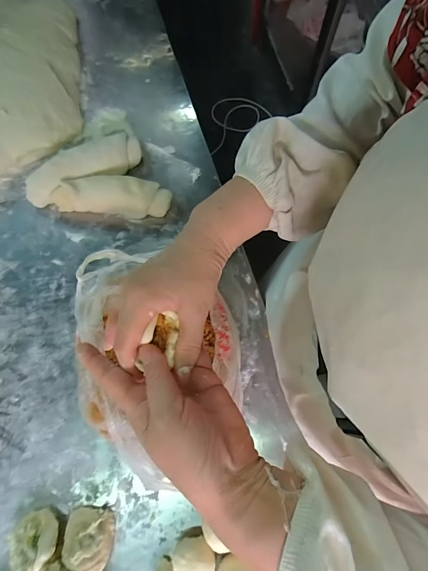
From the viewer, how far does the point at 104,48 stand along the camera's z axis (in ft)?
1.907

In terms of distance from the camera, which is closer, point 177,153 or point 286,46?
point 177,153

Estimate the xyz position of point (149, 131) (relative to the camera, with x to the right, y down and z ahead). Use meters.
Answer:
(-0.107, -0.254, 0.533)

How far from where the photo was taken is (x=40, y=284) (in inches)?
18.30

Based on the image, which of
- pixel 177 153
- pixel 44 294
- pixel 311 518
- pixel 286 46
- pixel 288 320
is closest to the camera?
pixel 311 518

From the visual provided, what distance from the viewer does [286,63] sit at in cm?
142.0

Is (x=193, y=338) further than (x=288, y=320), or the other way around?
(x=288, y=320)

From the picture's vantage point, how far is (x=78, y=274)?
394 millimetres

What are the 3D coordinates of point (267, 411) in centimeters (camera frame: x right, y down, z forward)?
(6.9, 16.1, 41.1)

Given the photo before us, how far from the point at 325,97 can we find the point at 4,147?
0.466m

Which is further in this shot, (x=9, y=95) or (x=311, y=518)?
(x=9, y=95)

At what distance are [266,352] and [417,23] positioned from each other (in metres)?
0.348

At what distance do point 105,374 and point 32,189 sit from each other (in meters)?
0.351

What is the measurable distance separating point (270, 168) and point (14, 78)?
1.582ft

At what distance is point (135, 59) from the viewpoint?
1.892 feet

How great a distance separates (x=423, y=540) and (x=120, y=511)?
32.6cm

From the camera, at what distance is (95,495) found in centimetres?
39.2

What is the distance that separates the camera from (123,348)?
25.3 cm

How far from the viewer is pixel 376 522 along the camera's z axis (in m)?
0.197

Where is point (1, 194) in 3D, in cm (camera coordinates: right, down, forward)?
(-33.1, -14.2, 50.0)

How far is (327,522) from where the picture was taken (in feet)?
0.598

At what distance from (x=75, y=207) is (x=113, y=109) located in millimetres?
203

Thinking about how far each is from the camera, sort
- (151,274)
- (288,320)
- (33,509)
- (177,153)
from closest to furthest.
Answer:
(151,274), (288,320), (33,509), (177,153)
